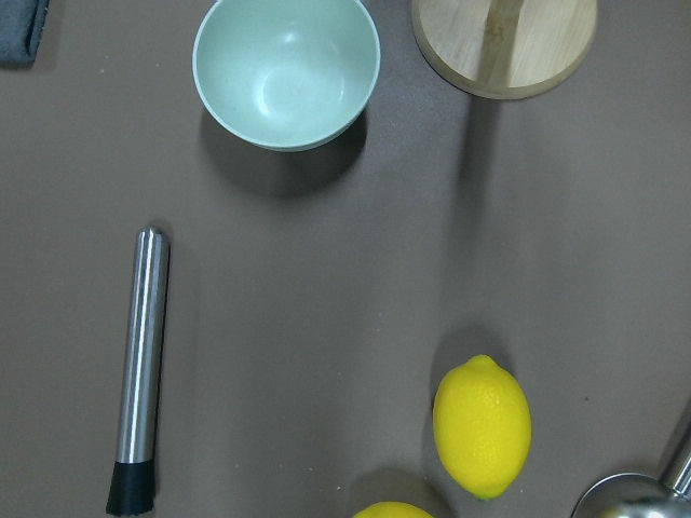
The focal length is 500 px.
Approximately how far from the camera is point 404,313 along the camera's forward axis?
1.258 feet

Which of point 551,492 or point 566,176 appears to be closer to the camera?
point 551,492

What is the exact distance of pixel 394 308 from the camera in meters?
0.38

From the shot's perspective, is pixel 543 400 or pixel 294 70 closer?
pixel 543 400

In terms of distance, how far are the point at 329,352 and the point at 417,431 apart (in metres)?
0.09

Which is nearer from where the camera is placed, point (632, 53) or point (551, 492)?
point (551, 492)

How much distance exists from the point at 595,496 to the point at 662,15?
383mm

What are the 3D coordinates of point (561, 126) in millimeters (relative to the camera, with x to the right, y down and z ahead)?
(172, -104, 399)

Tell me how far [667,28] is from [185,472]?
52.0 cm

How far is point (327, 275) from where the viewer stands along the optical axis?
38.9cm

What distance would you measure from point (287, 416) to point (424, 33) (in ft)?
1.05

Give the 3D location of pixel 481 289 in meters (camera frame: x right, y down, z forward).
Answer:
(0.103, 0.025, 0.384)

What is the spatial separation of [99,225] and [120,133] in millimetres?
78

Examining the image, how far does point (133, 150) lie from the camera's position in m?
0.41

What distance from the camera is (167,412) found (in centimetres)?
37.9

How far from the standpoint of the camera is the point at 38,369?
38.7 cm

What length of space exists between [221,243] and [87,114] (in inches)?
6.24

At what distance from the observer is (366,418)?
37.5 centimetres

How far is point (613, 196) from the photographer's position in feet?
1.28

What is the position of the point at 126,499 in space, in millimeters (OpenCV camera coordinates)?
(-154, 170, 349)

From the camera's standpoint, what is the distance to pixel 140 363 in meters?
0.36
